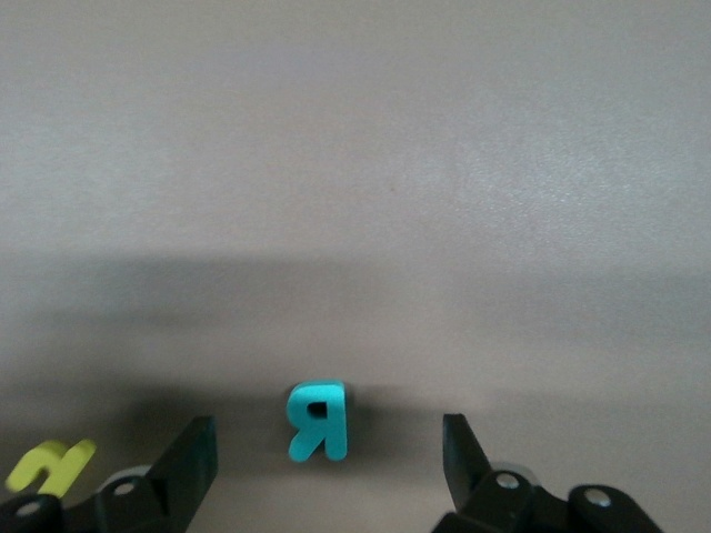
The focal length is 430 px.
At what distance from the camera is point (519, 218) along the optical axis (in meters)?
0.186

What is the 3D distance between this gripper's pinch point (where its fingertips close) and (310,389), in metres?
0.024

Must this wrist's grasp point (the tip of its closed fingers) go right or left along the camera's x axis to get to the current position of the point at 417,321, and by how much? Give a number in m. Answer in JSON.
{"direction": "right", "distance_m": 0.037}

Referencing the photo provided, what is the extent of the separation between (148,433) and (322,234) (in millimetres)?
121

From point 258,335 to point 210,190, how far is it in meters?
0.067

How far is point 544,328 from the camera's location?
0.619 ft

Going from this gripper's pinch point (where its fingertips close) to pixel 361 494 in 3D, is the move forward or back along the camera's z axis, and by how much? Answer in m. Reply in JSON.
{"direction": "forward", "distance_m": 0.031}

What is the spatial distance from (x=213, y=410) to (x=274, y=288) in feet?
0.205

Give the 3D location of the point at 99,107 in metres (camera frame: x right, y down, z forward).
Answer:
(-0.113, -0.070, 0.185)

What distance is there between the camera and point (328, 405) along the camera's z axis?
0.184 m

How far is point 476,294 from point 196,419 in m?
0.121

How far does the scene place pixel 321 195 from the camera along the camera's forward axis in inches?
7.33

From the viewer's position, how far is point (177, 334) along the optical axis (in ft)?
0.627

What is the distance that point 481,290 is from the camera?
18.8 cm

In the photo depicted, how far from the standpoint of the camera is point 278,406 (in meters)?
0.193

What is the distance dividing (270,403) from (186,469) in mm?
69

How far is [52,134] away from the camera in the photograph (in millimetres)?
186

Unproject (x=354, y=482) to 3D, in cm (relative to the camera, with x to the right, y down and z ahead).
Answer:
(-0.1, 9.7, 19.4)

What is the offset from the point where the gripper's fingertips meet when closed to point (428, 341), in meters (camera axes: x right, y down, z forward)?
(0.042, -0.027, 0.026)

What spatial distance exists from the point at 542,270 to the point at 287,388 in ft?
0.407

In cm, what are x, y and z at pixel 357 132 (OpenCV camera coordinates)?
(0.0, -5.8, 18.4)

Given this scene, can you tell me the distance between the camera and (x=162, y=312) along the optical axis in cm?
19.1
